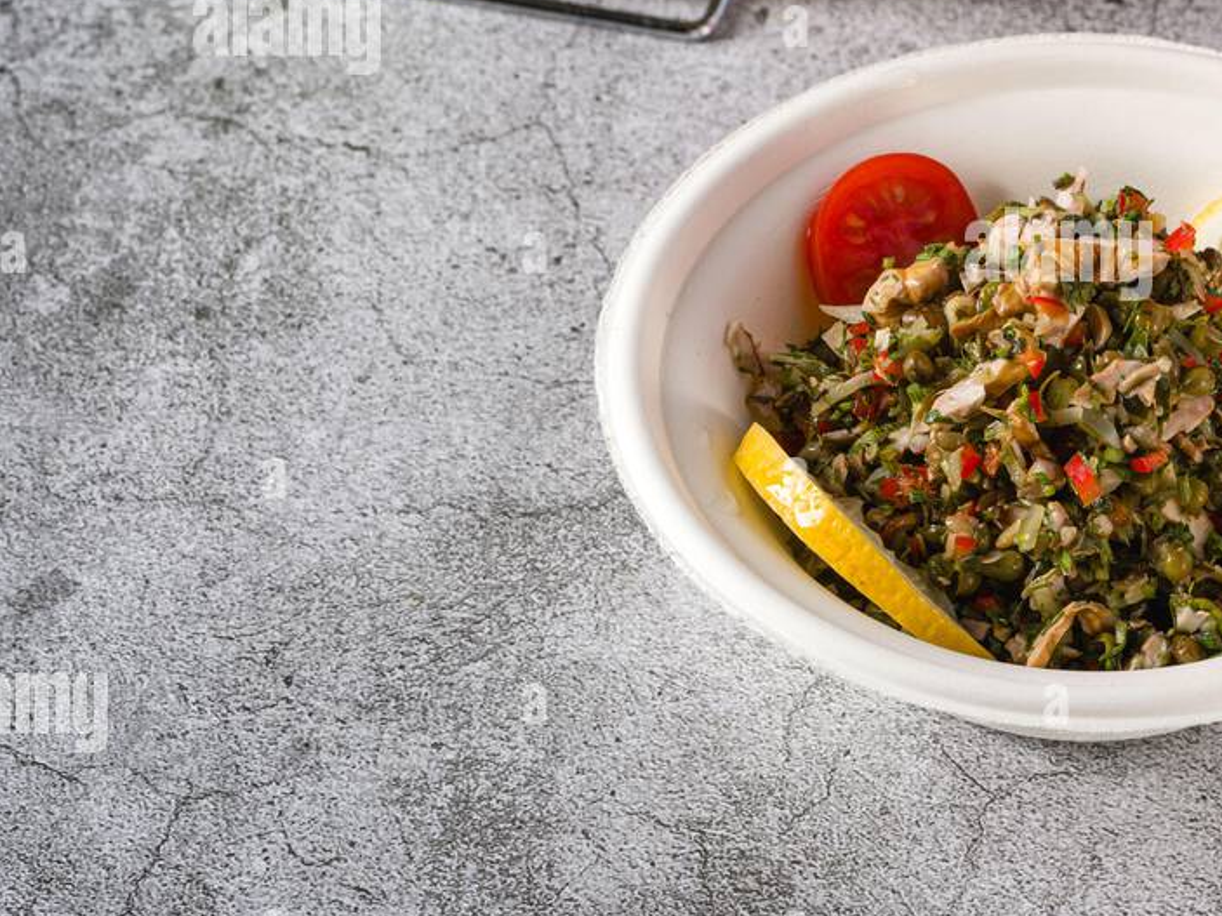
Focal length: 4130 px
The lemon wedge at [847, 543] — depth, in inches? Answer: About 25.4 inches.
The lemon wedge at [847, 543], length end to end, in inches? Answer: Approximately 2.0 inches.
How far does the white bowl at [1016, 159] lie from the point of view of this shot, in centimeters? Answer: The camera is 71.4 centimeters from the white bowl at [1016, 159].
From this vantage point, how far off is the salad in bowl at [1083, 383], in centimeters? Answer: Estimated at 65.4 centimeters.
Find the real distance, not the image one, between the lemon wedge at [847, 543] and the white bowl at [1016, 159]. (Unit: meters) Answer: approx 0.098 meters
